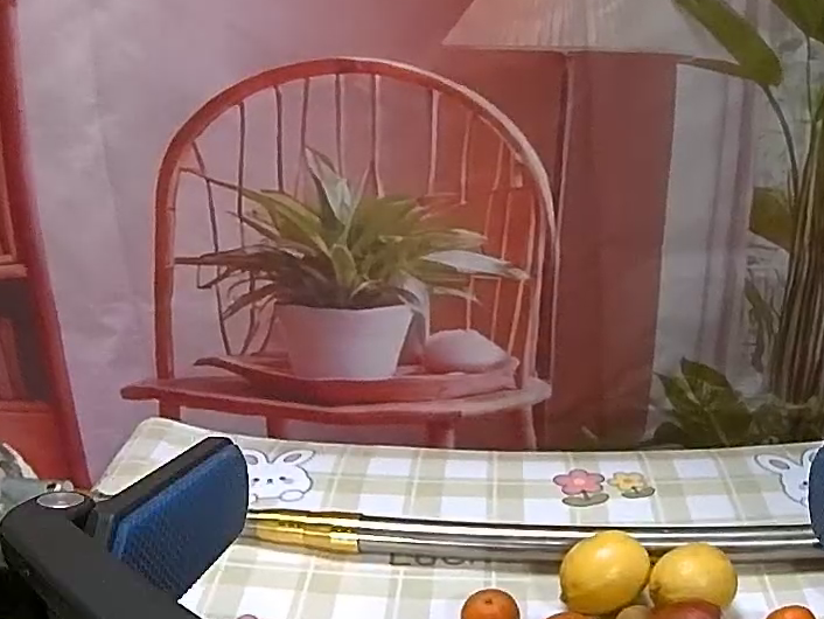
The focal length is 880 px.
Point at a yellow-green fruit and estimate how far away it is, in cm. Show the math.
Location: (602, 570)
Edges: (561, 594), (646, 551)
Apparent size = sqrt((646 - 561)^2 + (594 - 551)^2) = 95 px
Physical size: about 6.2 cm
Distance from the camera = focal length * physical size / apparent size = 880 * 6.2 / 95 = 57.4 cm
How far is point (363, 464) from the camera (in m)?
0.726
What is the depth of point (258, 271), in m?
0.857
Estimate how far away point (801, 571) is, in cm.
59.0
